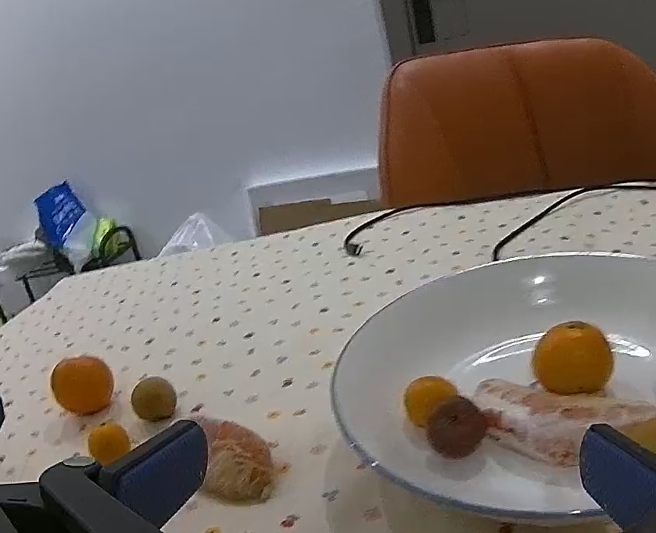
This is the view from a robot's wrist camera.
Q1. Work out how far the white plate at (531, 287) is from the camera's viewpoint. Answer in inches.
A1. 12.7 in

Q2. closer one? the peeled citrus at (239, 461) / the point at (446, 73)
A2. The peeled citrus at (239, 461)

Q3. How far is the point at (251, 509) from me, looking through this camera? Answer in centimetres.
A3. 24.4 cm

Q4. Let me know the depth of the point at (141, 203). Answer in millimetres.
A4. 1994 mm

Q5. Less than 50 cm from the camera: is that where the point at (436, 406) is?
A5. Yes

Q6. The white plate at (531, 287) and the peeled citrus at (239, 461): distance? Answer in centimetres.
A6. 18.8 cm

